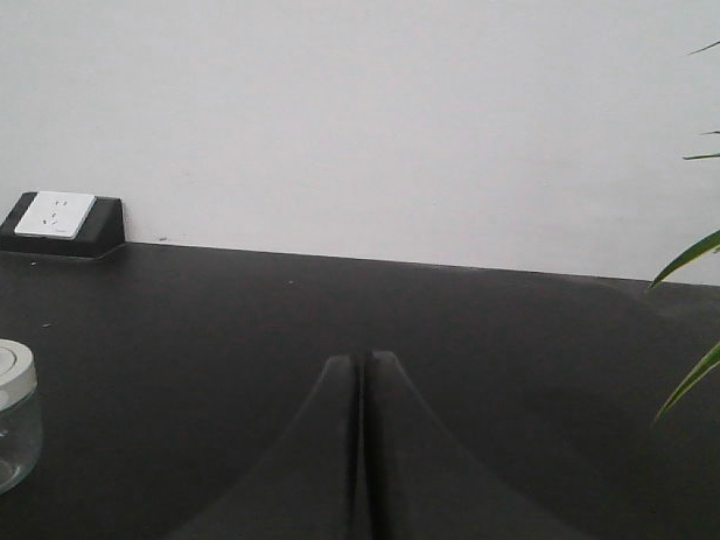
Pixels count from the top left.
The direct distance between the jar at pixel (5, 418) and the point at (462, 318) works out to 47.6 centimetres.
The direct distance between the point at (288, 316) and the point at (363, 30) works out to 40.0 centimetres.
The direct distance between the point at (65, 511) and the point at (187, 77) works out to 61.5 centimetres.
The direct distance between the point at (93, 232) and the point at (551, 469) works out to 67.4 centimetres.
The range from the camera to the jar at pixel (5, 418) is 35.5 centimetres.
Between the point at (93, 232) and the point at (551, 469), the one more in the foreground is the point at (551, 469).
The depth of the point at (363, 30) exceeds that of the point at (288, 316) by 10.5 centimetres.
